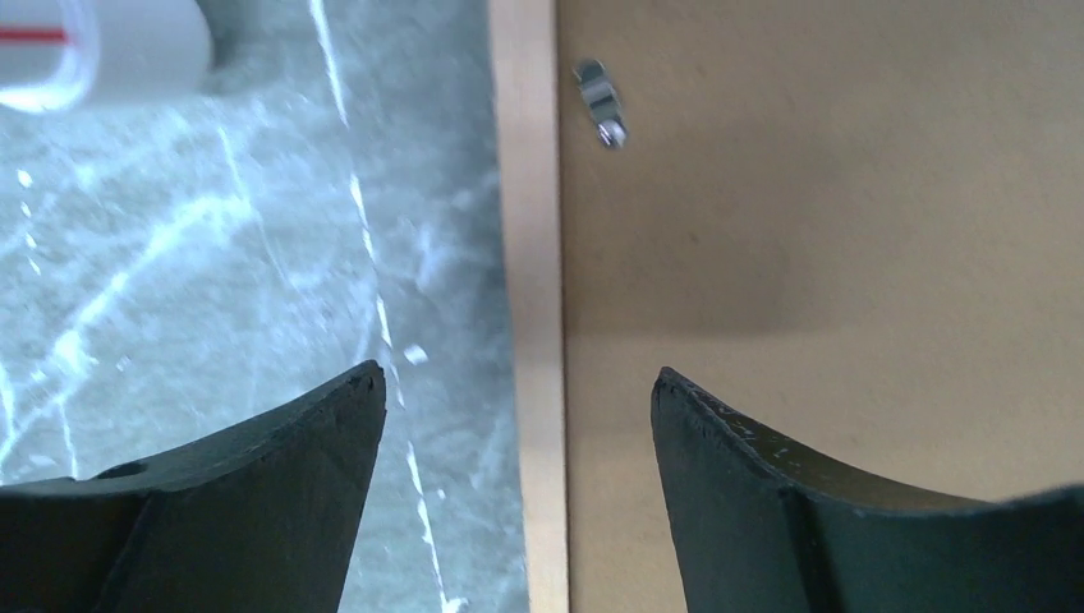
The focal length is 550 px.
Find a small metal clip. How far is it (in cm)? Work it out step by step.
Pixel: (598, 102)
Opposite edges: (585, 60), (620, 147)
Apparent span = sqrt((620 - 585)**2 + (147 - 60)**2) = 94 px
Real span ~ 2.4 cm
Distance = focal length * real span / apparent span = 550 * 2.4 / 94 = 14.0 cm
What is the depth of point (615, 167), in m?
0.151
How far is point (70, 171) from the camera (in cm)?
16.4
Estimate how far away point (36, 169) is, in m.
0.164
